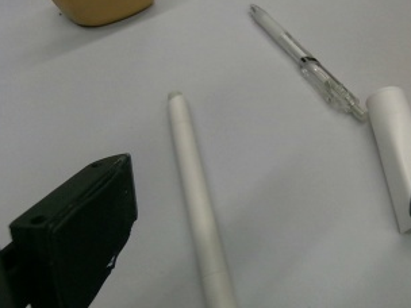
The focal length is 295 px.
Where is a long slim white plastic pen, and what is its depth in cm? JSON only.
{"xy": [196, 200], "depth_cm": 15.9}
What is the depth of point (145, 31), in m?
0.248
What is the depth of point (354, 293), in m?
0.141
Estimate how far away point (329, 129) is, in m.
0.197
